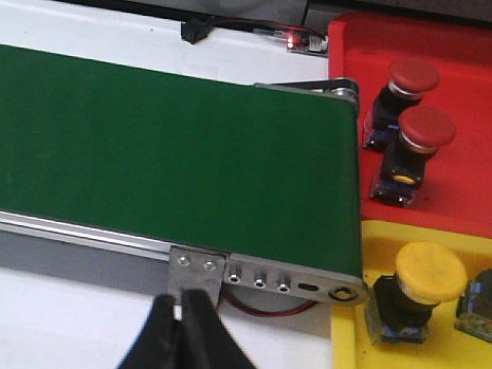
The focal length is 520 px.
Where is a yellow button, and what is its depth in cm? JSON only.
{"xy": [431, 272], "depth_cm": 28.7}
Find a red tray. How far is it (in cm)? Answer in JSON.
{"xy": [467, 196], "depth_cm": 42.2}
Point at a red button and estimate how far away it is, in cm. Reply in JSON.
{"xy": [413, 74], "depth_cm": 39.5}
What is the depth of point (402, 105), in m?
0.406
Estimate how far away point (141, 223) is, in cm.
31.0
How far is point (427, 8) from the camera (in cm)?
48.6
